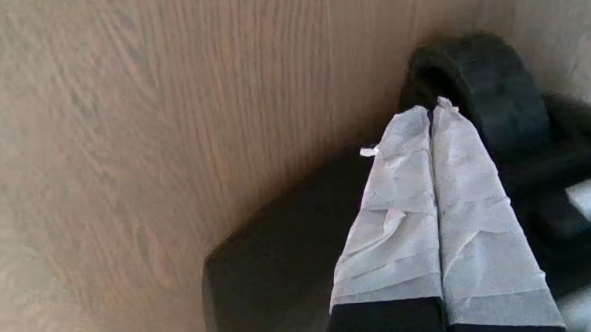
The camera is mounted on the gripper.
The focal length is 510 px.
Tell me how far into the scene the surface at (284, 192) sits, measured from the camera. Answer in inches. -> 19.3 in
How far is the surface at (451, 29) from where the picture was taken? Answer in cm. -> 43.2 cm
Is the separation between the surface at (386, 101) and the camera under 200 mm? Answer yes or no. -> no
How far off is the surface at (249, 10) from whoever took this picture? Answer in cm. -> 36.2 cm
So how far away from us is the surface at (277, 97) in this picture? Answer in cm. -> 41.9 cm
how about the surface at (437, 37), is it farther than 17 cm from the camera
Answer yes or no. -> yes
